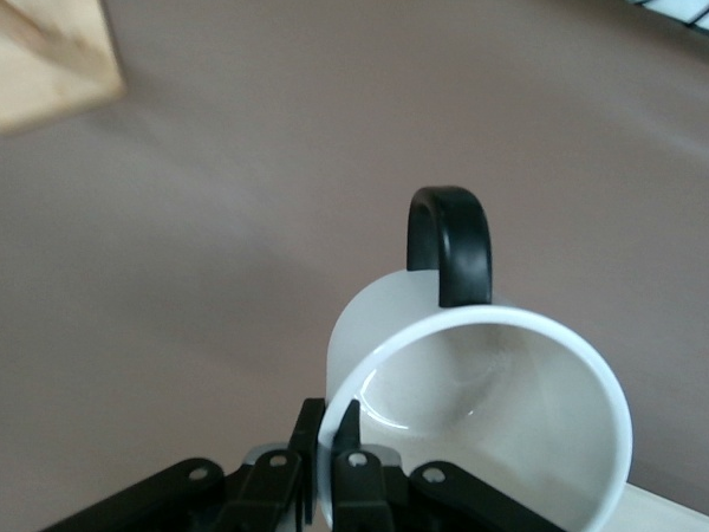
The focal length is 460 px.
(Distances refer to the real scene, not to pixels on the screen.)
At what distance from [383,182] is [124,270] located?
0.284 m

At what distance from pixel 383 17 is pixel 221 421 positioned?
1.469ft

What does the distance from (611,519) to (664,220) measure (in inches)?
11.54

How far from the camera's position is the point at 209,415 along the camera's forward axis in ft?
1.523

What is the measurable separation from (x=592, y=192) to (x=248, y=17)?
0.398m

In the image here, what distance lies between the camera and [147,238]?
479 mm

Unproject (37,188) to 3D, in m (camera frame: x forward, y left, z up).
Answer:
(0.490, 0.340, 0.083)

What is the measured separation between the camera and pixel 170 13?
19.32 inches

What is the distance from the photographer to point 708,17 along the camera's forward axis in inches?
17.15

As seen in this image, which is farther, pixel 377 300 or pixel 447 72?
pixel 447 72

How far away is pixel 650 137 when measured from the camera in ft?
1.473

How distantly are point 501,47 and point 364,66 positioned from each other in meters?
0.141

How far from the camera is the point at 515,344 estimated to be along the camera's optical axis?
195mm

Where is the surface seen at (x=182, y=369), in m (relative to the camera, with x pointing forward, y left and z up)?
(0.469, 0.176, -0.106)

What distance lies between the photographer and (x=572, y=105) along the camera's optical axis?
456 mm

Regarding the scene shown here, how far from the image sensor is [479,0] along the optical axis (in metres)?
0.468

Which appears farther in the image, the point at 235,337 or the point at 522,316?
the point at 235,337

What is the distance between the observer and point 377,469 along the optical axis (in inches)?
4.51

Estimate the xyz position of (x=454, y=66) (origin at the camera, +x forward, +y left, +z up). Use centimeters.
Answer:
(46.6, -10.2, 20.4)

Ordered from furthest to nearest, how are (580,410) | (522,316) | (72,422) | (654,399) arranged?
1. (72,422)
2. (654,399)
3. (580,410)
4. (522,316)

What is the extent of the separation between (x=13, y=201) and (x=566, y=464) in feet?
1.868

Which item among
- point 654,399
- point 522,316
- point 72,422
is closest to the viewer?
point 522,316

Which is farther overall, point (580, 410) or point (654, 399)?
point (654, 399)
